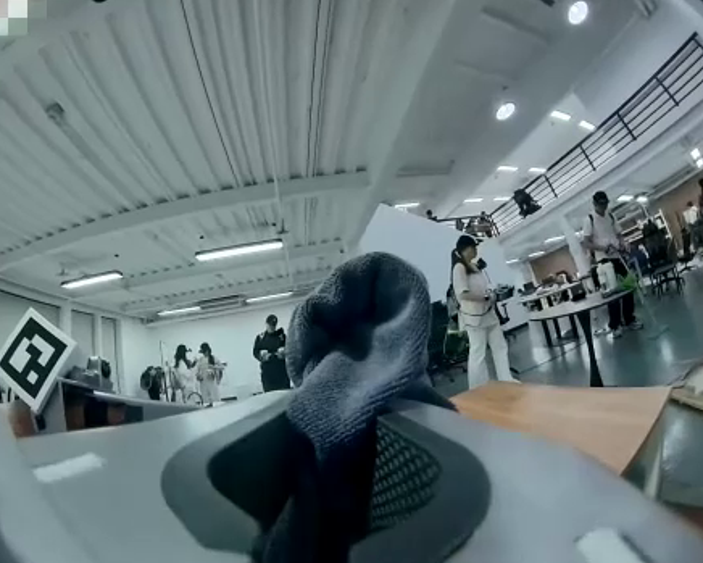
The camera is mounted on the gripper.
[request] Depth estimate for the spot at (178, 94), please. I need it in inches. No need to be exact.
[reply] 44
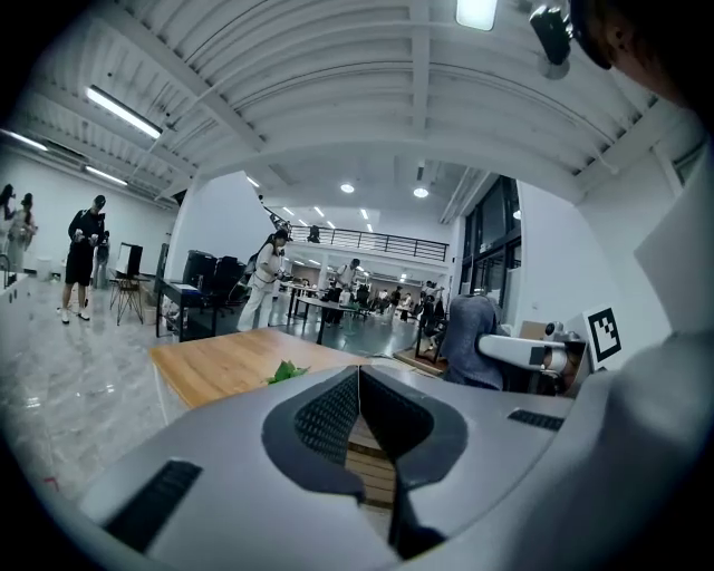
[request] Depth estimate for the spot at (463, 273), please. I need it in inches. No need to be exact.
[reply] 212
